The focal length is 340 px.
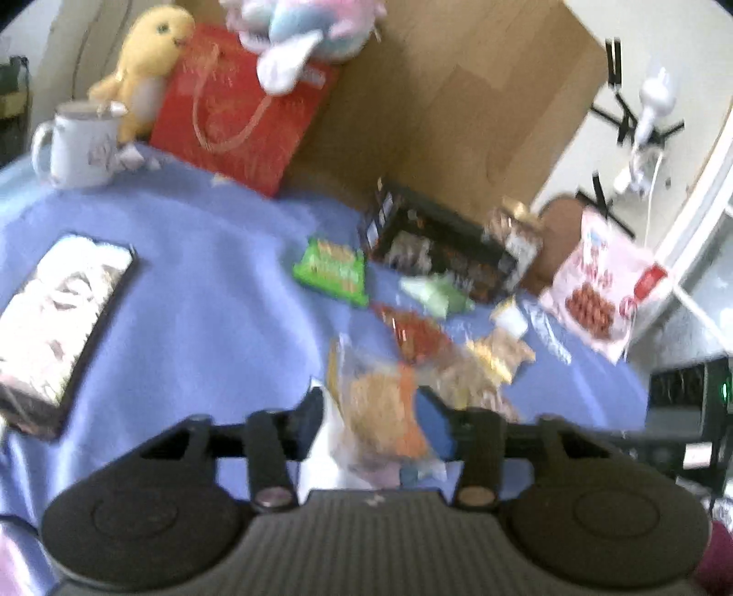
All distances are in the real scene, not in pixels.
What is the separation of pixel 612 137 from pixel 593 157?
2.73 inches

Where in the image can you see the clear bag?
(380, 413)

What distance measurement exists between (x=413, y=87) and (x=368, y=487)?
0.533m

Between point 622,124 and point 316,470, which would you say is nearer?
point 316,470

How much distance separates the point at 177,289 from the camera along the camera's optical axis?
0.718 feet

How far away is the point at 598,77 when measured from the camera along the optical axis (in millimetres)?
413

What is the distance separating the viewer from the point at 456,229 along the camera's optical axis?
15.72 inches

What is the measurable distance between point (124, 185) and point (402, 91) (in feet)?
1.367

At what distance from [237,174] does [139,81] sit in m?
0.211

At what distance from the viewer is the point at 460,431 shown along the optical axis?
9.4 cm

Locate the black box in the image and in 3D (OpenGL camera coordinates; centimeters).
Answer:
(440, 252), at (8.1, 7.8, -41.5)

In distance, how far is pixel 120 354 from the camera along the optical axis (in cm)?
15.7

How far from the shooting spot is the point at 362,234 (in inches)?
17.72

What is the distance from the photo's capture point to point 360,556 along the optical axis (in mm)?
45

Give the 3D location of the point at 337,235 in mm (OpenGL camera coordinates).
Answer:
(-46, 98, -412)

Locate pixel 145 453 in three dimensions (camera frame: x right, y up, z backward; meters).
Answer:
(-0.058, -0.035, -0.067)

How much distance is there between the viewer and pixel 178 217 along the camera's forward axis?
281 mm

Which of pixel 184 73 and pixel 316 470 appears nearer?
pixel 316 470

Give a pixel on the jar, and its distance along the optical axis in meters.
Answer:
(513, 234), 0.512 meters

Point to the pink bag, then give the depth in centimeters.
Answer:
(605, 294), 53.9 centimeters

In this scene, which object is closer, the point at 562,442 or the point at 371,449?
the point at 562,442

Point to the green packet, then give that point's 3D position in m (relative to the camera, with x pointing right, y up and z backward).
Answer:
[332,271], at (-0.039, 0.041, -0.311)
